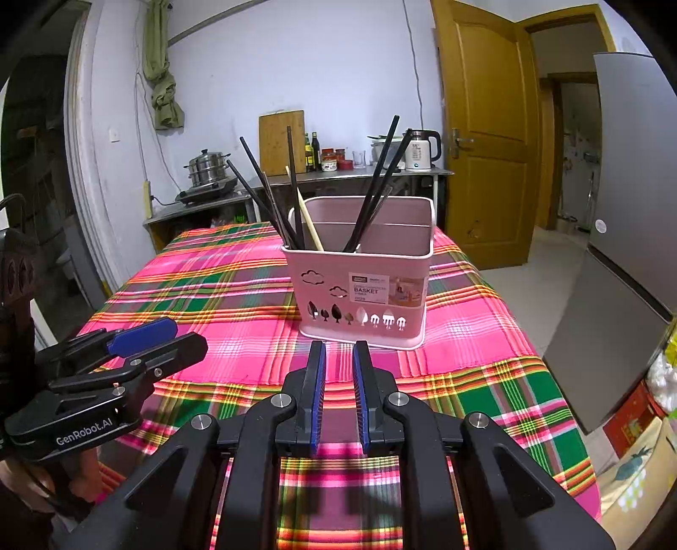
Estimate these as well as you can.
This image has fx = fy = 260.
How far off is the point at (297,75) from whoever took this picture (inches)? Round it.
51 inches

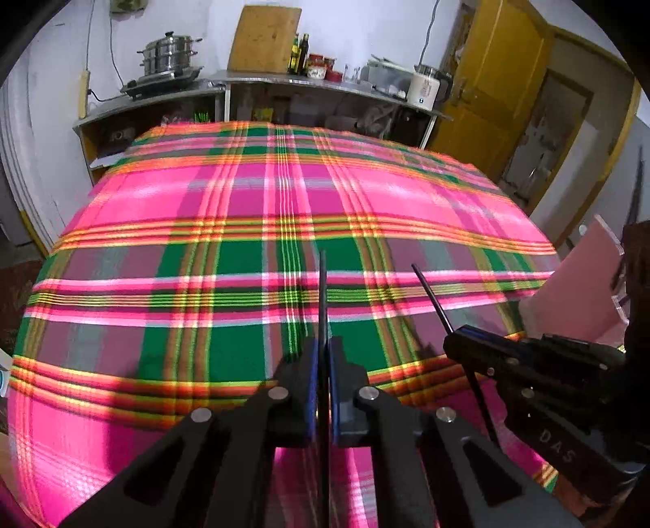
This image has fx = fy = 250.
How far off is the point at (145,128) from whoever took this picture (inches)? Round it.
31 inches

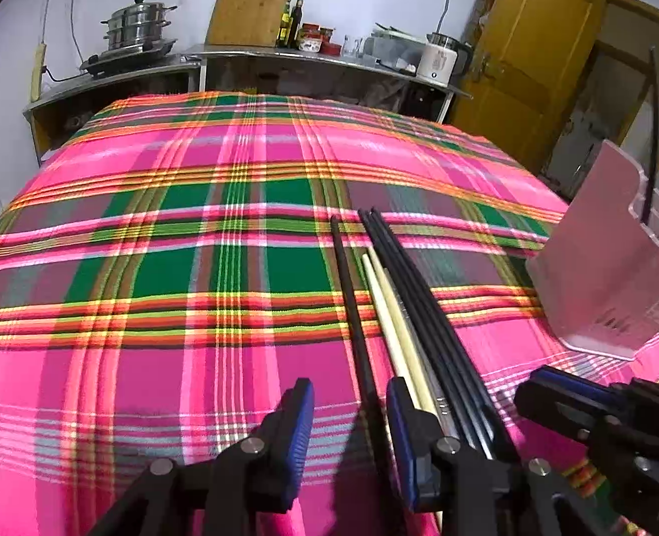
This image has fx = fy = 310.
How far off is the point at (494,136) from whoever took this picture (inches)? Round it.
56 inches

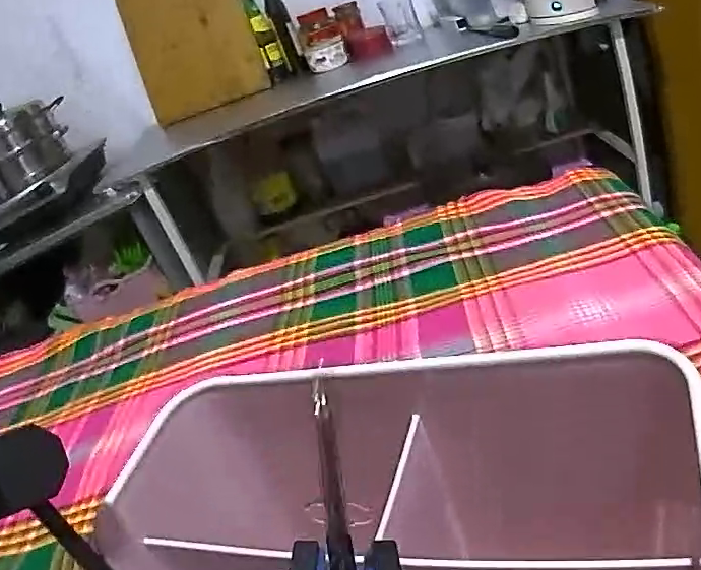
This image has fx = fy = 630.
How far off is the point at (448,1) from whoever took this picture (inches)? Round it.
55 inches

